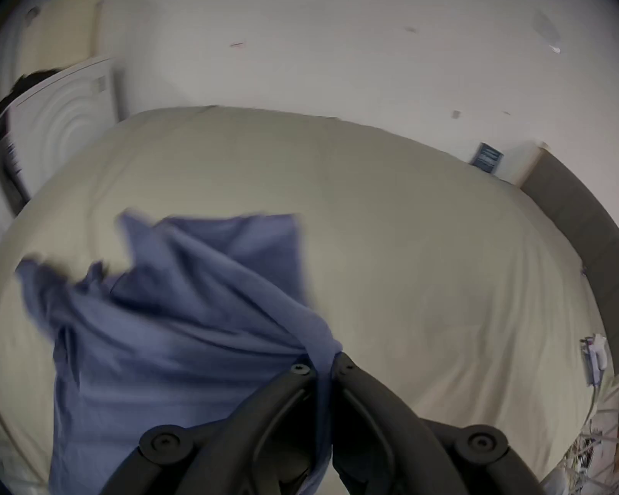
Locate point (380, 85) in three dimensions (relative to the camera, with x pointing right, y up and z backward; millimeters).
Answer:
(279, 669, -707)

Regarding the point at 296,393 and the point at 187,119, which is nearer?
the point at 296,393

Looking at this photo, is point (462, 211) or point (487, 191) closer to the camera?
point (462, 211)

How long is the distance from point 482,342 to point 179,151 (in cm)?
70.4

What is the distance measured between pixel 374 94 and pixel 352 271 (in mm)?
837

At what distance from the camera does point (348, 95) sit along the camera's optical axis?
0.75m

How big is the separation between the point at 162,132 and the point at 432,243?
2.568ft

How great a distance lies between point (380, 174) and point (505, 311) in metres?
0.40

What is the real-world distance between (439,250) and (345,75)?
778mm

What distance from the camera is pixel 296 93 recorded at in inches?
29.42

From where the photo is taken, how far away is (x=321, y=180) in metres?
0.42

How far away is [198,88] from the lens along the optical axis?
0.70 metres

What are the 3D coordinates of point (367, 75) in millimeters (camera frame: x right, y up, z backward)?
(220, 694, -680)

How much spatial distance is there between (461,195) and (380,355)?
0.57 meters

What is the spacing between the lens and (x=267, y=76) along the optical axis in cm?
69.0

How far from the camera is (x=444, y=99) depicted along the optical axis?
70.7 cm

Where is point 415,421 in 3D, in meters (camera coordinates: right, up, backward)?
(0.033, -0.054, -0.048)

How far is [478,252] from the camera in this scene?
36.1 centimetres

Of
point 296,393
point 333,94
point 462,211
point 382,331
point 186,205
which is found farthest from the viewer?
point 333,94

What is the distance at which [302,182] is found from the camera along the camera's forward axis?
0.40 meters

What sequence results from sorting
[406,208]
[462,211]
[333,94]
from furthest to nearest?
1. [333,94]
2. [462,211]
3. [406,208]

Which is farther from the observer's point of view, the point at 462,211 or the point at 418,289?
the point at 462,211

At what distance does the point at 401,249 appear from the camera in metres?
0.32
